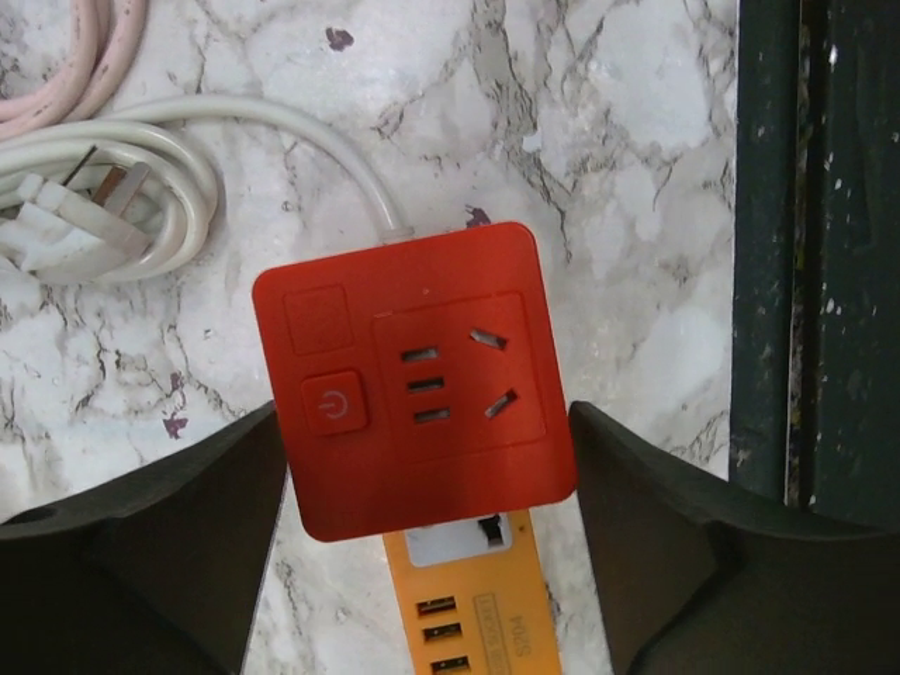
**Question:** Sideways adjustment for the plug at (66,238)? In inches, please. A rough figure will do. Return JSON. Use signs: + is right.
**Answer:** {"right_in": -4}

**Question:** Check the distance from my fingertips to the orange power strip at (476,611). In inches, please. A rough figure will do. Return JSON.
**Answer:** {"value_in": 3}

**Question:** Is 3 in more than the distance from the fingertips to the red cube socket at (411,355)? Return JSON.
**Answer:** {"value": true}

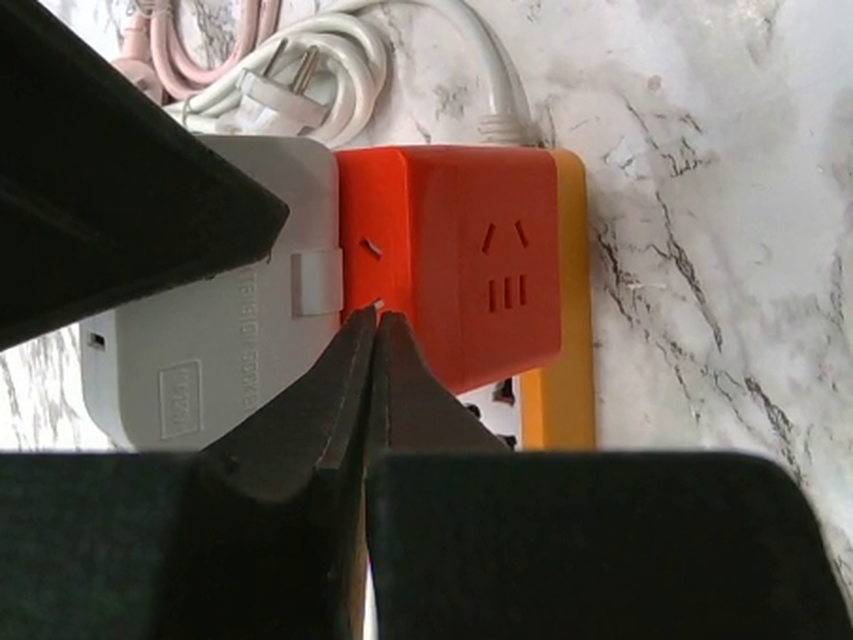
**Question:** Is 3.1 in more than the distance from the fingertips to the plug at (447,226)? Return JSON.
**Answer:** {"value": true}

